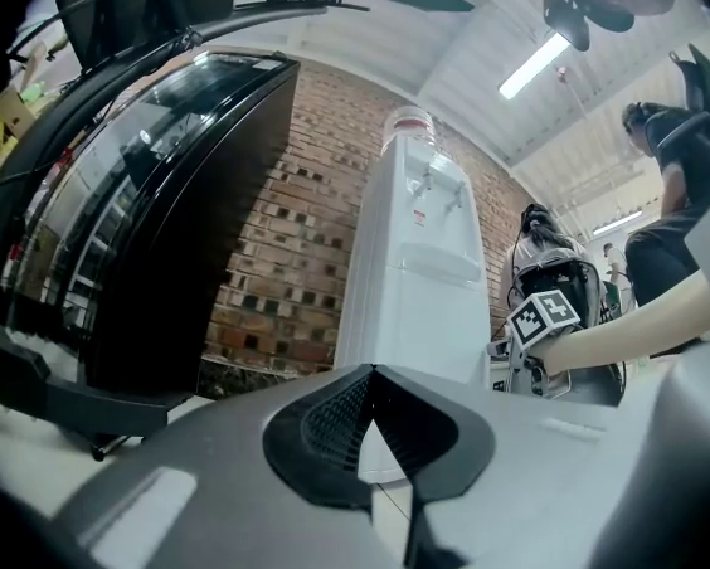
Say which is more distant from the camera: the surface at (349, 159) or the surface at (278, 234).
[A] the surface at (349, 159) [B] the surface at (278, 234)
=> [A]
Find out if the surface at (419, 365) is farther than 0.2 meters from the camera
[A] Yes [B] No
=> [A]
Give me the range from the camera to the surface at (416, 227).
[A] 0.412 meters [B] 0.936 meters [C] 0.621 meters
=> [A]
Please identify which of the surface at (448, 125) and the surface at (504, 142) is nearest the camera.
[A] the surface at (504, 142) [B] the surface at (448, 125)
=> [B]
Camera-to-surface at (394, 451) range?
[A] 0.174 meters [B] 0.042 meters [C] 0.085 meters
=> [C]
